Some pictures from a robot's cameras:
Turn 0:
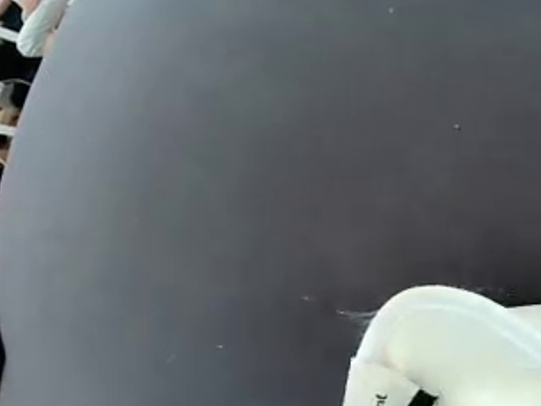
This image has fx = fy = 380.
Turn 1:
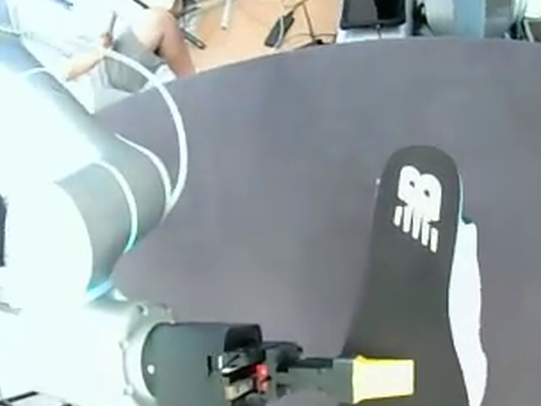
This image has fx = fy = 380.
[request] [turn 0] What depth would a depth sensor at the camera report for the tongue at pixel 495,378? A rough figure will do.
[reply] The depth is 3 inches.
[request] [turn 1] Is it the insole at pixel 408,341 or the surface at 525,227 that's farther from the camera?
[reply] It would be the surface at 525,227.
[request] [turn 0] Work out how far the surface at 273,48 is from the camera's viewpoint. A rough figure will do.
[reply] Its depth is about 8 inches.
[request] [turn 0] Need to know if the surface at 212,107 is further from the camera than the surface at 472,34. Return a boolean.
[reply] True
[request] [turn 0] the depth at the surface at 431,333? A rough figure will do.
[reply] I'd say 4 inches.
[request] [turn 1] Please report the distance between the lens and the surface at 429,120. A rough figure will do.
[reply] Maybe 19 inches.
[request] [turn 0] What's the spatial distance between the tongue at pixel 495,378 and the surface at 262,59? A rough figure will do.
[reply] About 8 inches.
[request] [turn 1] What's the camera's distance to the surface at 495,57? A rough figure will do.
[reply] Estimated at 18 inches.
